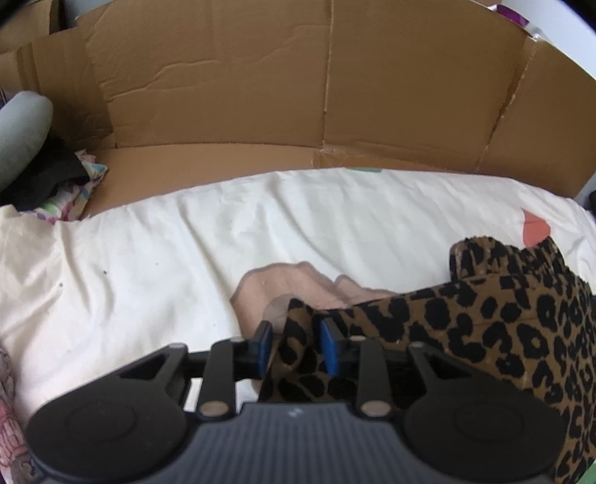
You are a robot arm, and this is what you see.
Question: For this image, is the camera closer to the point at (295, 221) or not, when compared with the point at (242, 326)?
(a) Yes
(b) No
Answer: (b) No

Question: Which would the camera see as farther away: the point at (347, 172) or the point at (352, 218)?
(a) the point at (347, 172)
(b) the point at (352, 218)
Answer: (a) the point at (347, 172)

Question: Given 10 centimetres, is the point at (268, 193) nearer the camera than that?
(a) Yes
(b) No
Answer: (b) No

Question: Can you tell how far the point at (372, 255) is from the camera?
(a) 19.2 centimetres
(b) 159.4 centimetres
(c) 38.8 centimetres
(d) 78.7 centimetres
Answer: (a) 19.2 centimetres

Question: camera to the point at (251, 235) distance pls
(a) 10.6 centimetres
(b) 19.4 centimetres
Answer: (b) 19.4 centimetres

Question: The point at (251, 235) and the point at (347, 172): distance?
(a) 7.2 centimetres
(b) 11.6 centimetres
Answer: (b) 11.6 centimetres

